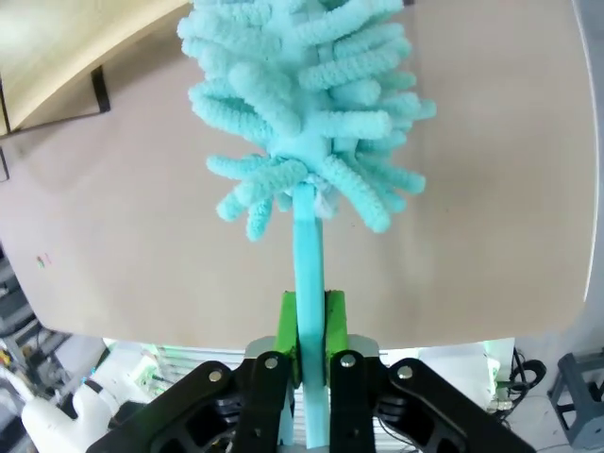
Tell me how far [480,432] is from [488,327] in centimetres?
36.2

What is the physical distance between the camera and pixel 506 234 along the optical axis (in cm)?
32.3

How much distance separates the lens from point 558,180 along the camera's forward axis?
0.28m

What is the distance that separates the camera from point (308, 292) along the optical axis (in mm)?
116

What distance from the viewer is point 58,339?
1.85 metres

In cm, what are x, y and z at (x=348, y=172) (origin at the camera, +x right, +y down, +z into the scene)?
(1.4, -1.9, 10.2)

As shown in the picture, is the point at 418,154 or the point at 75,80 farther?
the point at 418,154

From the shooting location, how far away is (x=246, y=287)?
0.45m

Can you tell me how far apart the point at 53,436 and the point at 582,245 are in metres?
1.01

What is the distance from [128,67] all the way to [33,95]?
0.16 meters

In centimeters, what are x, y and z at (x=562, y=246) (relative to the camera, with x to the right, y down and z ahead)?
(29.4, 1.5, 30.6)

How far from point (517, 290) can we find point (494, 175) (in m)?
0.14

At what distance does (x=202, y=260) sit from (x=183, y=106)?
0.677 ft

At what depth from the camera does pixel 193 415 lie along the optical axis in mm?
84

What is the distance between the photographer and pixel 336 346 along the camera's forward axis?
11.0 centimetres

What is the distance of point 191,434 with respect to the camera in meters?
0.08

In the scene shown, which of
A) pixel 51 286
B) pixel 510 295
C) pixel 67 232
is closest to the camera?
pixel 510 295

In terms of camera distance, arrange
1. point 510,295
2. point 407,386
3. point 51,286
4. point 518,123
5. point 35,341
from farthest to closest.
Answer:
point 35,341 → point 51,286 → point 510,295 → point 518,123 → point 407,386

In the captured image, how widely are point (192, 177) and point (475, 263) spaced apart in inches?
13.86

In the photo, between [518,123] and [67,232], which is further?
[67,232]

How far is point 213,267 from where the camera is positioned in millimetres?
454

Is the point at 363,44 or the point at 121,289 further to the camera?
the point at 121,289

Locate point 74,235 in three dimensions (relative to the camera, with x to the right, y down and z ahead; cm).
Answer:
(-41.8, 0.3, 53.0)
